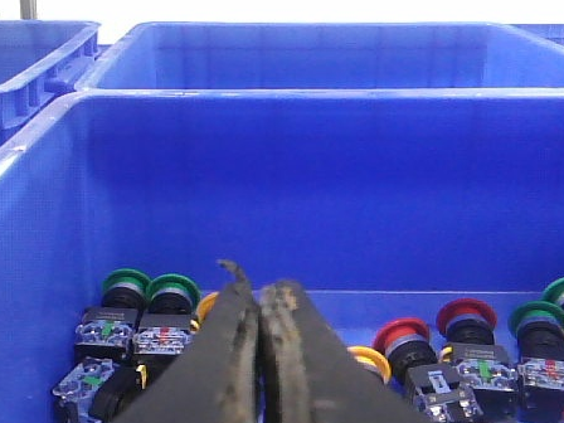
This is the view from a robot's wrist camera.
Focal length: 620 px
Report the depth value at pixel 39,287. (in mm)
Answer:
Roughly 334 mm.
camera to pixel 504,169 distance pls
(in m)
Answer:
It's roughly 0.447 m from the lens.
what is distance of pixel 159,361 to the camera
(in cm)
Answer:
It's about 37.8 cm away.
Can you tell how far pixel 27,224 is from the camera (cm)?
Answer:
About 31.6 cm from the camera.
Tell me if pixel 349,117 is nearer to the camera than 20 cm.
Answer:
No
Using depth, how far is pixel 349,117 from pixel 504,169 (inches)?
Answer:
About 4.7 in.
